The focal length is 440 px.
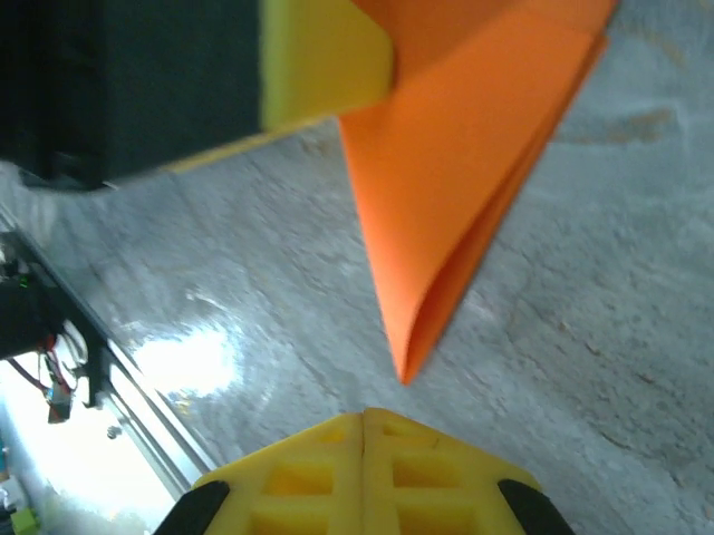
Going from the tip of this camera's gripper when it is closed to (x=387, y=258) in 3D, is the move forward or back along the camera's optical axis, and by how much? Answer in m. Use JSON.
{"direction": "forward", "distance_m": 0.027}

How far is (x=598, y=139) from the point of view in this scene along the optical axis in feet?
0.282

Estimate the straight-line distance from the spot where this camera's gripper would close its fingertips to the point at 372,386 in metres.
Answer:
0.048

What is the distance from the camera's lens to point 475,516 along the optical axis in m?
0.058

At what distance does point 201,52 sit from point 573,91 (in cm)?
7.5

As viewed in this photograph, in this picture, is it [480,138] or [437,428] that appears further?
[437,428]

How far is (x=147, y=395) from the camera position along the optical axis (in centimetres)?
27.1

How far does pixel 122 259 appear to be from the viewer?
0.834 ft

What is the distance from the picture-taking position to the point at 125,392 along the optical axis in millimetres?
296

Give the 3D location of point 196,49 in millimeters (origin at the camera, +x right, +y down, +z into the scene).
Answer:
(-32, -43, 85)

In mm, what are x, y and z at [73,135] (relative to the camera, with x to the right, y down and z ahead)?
(-63, -29, 95)

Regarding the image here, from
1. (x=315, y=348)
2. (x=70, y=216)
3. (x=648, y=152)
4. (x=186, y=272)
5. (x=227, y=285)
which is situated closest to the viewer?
(x=648, y=152)

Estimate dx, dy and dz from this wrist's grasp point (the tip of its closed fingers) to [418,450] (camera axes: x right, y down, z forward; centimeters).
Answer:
(0.9, -0.5, -2.1)

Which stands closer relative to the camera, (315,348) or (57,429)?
(315,348)

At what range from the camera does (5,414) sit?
666 mm

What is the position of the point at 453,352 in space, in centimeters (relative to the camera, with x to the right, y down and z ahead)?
(2.6, 2.3, 11.8)

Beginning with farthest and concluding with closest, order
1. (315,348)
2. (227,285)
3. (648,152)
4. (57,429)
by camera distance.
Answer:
(57,429) > (227,285) > (315,348) > (648,152)

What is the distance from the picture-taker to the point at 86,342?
0.307 metres

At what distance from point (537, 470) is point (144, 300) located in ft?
0.710

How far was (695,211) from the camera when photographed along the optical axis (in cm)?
7.8

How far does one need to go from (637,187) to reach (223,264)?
0.150 m

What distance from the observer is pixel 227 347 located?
195 mm

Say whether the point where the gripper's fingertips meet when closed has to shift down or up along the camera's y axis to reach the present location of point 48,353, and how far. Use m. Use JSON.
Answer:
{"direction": "down", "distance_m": 0.037}

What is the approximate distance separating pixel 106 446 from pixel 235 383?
0.749 feet

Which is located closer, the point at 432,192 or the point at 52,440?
the point at 432,192

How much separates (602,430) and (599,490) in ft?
0.050

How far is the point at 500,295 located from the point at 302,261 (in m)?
0.070
